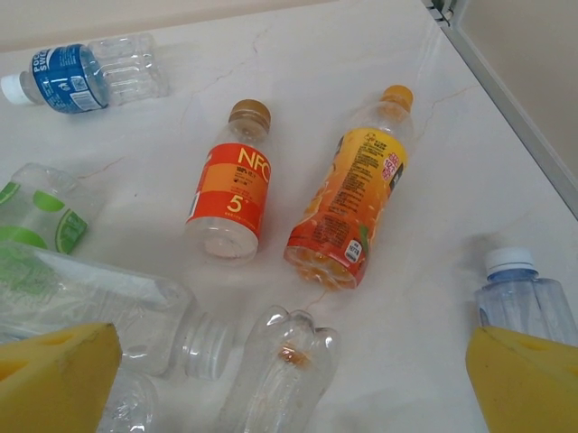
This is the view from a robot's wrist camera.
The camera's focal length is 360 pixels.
**To tow the orange juice bottle at (352, 207) farther from the orange NFC bottle at (230, 195), which way should the robot drag it, right or left?**
Right

**Would 'it's to the left of the orange NFC bottle at (230, 195)' be a correct hint for locating the orange juice bottle at (352, 207) in this photo?**
No

